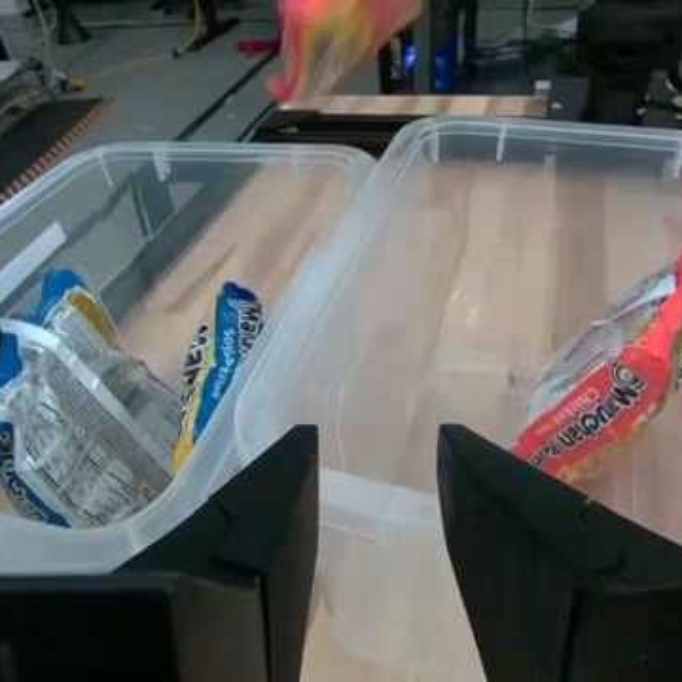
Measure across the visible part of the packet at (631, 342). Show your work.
True size ≈ 4.6 cm
Endpoints: (605, 317), (679, 388)
Size in pixels = sqrt((679 - 605)^2 + (388 - 317)^2) = 103 px
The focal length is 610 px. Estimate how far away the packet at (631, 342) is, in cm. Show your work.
Distance = focal length * true size / size in pixels = 610 * 4.6 / 103 = 27.2 cm
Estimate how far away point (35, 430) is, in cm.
27.7
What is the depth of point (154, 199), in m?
0.398
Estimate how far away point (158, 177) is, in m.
0.390
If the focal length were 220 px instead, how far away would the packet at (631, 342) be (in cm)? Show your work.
Distance = focal length * true size / size in pixels = 220 * 4.6 / 103 = 9.8 cm
